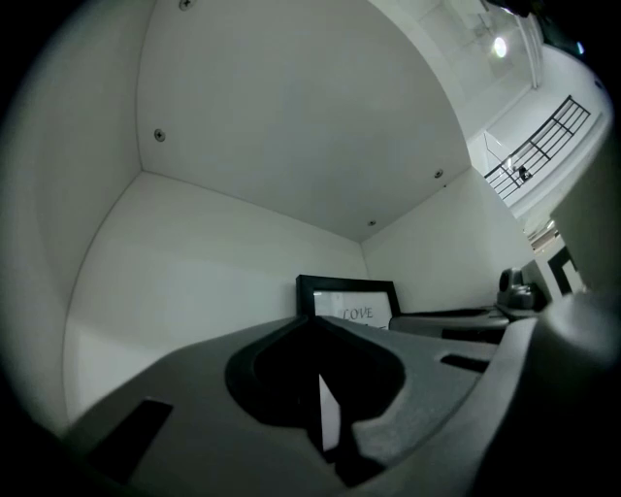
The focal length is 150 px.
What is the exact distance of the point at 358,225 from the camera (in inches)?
9.40

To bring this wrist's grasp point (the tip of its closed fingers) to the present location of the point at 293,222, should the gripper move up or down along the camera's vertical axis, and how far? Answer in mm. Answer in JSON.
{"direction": "up", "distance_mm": 88}

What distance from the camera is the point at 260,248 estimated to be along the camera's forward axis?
0.539 ft

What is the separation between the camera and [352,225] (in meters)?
0.24

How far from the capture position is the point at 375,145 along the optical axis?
12.2 centimetres

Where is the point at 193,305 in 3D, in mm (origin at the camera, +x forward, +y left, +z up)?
(104, 102, -52)

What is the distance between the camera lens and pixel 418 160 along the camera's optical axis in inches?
5.24

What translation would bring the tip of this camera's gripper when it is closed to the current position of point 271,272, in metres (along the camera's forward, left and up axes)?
(0.050, 0.052, 0.024)

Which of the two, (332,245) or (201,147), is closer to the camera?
(201,147)

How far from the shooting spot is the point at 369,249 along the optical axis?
0.28 m

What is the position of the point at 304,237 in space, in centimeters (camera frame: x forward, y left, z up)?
(21.0, 0.9, 1.3)

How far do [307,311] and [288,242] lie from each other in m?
0.09

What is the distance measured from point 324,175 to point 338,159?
0.075ft

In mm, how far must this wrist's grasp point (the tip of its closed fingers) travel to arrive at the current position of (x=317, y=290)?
44

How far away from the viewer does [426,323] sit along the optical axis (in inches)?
3.40

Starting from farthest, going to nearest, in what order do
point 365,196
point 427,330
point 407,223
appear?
point 407,223
point 365,196
point 427,330

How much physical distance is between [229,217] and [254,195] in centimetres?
4.1

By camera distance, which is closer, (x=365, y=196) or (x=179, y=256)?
(x=179, y=256)

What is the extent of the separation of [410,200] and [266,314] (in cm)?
24.4

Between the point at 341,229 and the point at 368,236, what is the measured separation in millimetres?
67

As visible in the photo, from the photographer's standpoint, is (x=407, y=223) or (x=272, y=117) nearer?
(x=272, y=117)

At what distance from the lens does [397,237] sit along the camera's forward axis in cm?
23.4

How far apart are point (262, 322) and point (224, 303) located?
41mm

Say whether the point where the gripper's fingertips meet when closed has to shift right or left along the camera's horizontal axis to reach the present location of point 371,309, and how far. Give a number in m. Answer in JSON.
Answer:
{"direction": "right", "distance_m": 0.072}

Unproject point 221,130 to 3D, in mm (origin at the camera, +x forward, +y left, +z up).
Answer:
(98, 79, 103)

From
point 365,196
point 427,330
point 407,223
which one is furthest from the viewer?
point 407,223

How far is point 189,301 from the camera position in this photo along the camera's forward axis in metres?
0.10
